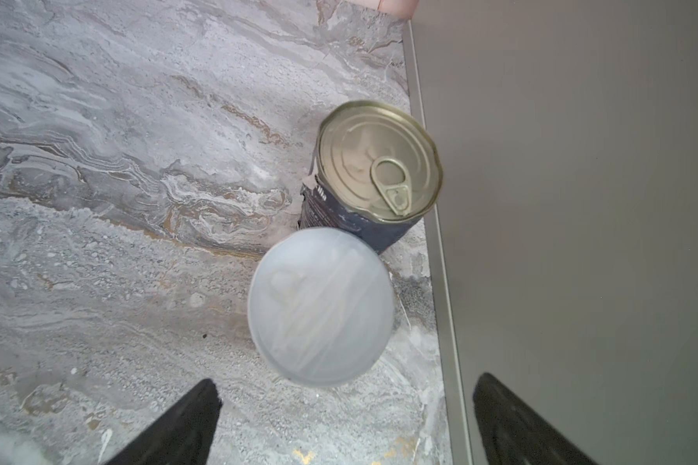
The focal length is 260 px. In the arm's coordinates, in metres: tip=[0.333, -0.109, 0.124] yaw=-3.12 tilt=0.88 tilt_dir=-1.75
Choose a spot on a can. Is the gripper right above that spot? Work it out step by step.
Can: at (372, 182)
Going straight down, the gripper lands at: (328, 386)
Gap right in the image ~ 0.018 m
Gap up in the image ~ 0.091 m
Image right, in the arm's axes = (cos(yaw), sin(yaw)) = (cos(-3.12), sin(-3.12)) = (-1.000, -0.022)
Image up, in the arm's axes = (-sin(yaw), cos(yaw)) = (0.022, -1.000)
Move = gap right * image right + gap up * image up = 0.018 * (-1.000, -0.022) + 0.091 * (0.022, -1.000) = (-0.016, -0.091) m
Target = tip + move = (0.333, -0.109) + (-0.016, -0.091) = (0.317, -0.200) m
Distance to move = sqrt((-0.016)**2 + (-0.091)**2) = 0.092 m
Lined up (within 0.02 m)? 0.092 >= 0.02, so no
